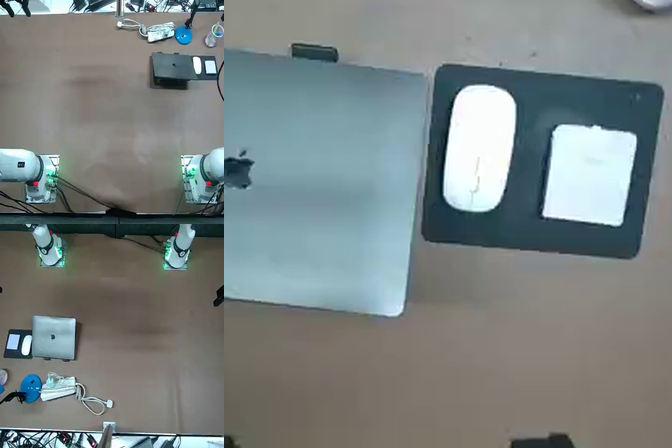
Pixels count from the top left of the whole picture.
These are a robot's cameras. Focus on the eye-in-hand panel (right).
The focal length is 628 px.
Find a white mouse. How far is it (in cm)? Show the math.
Position in the image: (477, 147)
Edges: (470, 210), (488, 87)
Size in the image = √((488 - 470)² + (210 - 87)²) = 124 px
Actual size ≈ 11.0 cm
Distance = focal length × actual size / size in the image = 628 × 11.0 / 124 = 55.7 cm
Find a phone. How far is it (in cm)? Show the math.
Position in the image: (588, 175)
Edges: (582, 221), (595, 127)
Size in the image = √((595 - 582)² + (221 - 127)²) = 95 px
Actual size ≈ 8.7 cm
Distance = focal length × actual size / size in the image = 628 × 8.7 / 95 = 57.5 cm
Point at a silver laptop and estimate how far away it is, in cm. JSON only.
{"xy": [231, 191], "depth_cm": 51.6}
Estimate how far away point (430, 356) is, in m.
0.618
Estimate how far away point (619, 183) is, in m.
0.580
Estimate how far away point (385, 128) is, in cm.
53.2
